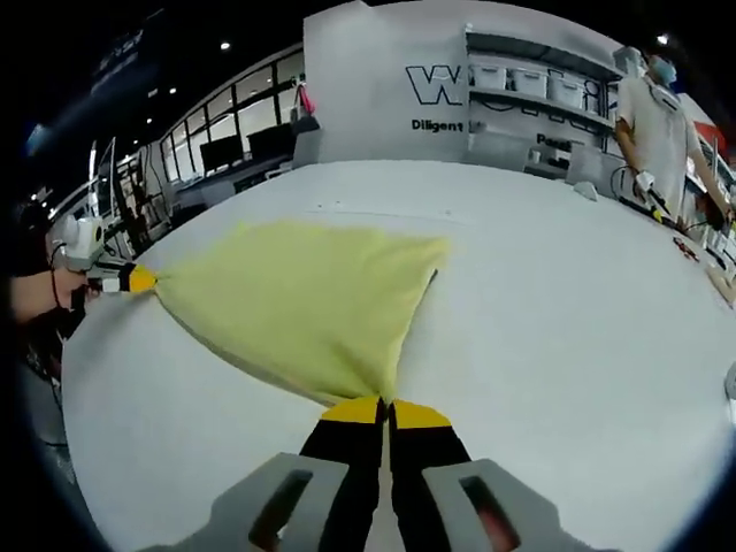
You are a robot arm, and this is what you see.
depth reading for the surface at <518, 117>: 164.9 centimeters.
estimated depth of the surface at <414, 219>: 33.7 centimeters.
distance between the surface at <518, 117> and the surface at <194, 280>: 266.5 centimeters.
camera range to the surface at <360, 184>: 53.6 centimeters.
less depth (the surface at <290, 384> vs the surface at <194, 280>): The surface at <290, 384>.
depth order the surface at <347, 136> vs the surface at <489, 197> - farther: The surface at <347, 136>.
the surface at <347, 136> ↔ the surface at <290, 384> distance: 273.9 centimeters.
